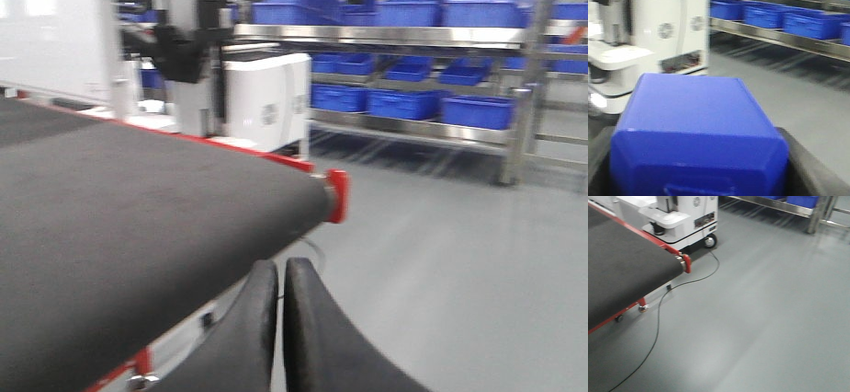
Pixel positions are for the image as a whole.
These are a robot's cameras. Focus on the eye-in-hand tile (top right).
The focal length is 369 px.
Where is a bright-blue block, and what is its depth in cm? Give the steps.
Location: (696, 118)
Edges: (609, 163), (788, 163)
Apparent size = 788 - 609 = 179 px
True size ≈ 4.6 cm
Distance from the camera = focal length * true size / apparent size = 369 * 4.6 / 179 = 9.5 cm
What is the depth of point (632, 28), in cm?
201.6
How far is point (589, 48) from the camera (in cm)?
203.3
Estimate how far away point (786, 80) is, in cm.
296.3
